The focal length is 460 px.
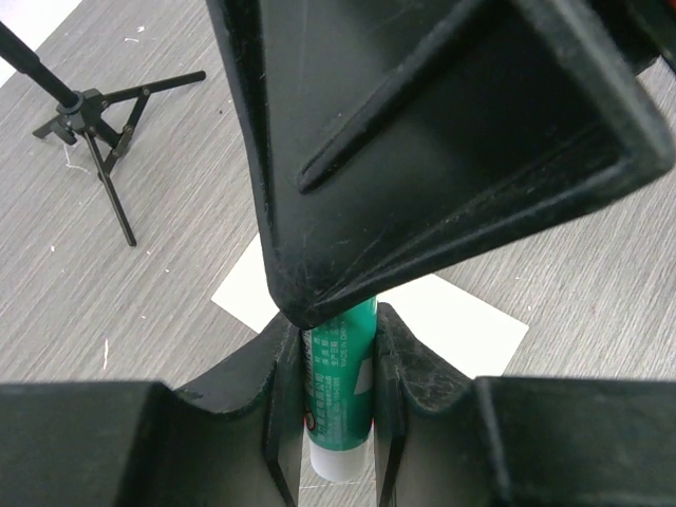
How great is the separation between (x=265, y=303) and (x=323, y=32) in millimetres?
315

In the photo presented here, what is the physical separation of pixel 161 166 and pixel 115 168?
0.049 m

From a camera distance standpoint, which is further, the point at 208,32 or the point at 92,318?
the point at 208,32

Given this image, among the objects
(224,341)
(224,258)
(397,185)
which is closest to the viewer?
(397,185)

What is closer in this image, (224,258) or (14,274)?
(224,258)

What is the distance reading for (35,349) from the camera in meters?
0.391

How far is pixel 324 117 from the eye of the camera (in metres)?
0.067

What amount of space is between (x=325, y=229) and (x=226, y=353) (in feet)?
0.991

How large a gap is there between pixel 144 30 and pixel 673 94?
51.9 cm

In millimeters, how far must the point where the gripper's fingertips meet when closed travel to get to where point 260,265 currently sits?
235

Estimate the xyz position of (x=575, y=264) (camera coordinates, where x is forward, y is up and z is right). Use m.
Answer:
(0.329, -0.008, 0.173)

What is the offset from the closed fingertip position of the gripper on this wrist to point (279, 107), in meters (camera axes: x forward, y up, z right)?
(-0.077, 0.042, -0.009)

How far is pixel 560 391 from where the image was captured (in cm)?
3.4

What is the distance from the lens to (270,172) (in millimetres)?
80

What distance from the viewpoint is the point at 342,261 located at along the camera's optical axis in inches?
3.19

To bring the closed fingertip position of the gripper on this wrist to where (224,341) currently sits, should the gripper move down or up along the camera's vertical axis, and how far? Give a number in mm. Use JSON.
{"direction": "down", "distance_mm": 51}

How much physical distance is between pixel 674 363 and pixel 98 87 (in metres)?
0.572

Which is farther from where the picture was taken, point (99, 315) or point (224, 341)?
point (99, 315)

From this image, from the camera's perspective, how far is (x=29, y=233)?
17.18 inches

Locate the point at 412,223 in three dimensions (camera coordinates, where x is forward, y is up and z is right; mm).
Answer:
(67, 4, 11)

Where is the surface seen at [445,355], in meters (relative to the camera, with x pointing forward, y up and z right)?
(0.324, -0.073, 0.076)

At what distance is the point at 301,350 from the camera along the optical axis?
0.330 ft

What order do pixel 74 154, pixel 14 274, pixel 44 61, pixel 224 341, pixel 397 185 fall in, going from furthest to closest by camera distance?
pixel 44 61 > pixel 74 154 > pixel 14 274 > pixel 224 341 > pixel 397 185

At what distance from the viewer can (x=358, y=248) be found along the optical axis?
7.7 cm

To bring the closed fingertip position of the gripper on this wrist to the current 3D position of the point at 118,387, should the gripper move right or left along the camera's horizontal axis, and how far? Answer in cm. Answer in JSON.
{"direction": "left", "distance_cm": 1.6}

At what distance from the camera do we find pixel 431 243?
6.6 cm
